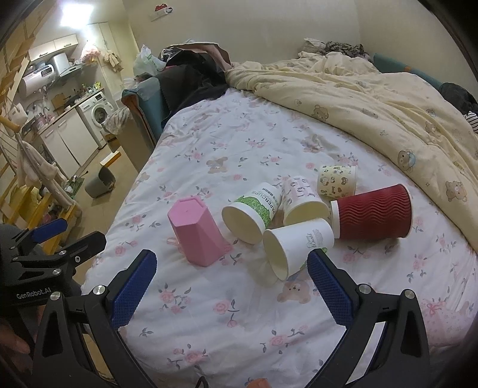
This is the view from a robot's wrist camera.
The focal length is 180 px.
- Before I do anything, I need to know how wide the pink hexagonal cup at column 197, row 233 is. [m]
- 0.054 metres
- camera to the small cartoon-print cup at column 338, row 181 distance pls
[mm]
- 269 millimetres
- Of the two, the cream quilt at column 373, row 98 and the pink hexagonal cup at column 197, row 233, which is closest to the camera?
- the pink hexagonal cup
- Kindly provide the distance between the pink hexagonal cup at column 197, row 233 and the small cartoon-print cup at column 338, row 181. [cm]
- 23.5 centimetres
